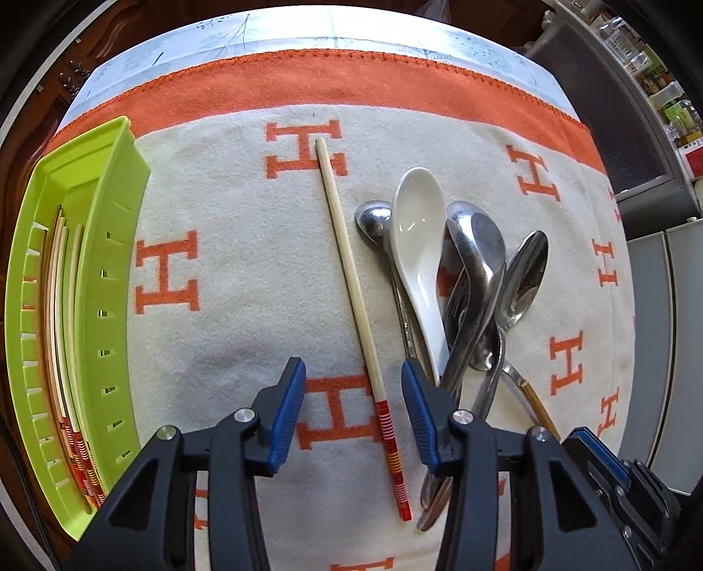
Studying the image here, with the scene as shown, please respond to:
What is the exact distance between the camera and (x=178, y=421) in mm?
121

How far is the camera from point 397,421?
13.6 cm

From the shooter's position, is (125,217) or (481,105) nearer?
(125,217)

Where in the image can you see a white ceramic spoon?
[418, 245]

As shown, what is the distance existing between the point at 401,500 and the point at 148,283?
0.20 meters

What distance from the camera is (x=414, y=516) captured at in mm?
131

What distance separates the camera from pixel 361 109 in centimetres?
15.0

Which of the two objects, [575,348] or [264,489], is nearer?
[264,489]

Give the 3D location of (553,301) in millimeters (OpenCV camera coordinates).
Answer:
(148, 3, 156)

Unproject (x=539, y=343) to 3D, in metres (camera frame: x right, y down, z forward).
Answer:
(0.131, 0.031, 0.151)

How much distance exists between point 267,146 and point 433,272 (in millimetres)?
123

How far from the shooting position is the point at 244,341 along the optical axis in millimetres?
130

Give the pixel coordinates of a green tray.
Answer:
(110, 272)

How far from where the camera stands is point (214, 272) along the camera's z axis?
0.13m

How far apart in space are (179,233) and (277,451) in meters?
0.13

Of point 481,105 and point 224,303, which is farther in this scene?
point 481,105

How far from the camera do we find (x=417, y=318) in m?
0.14

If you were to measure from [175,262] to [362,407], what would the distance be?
130mm

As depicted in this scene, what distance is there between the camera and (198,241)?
0.429ft

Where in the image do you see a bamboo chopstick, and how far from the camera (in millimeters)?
[351,289], 136 millimeters
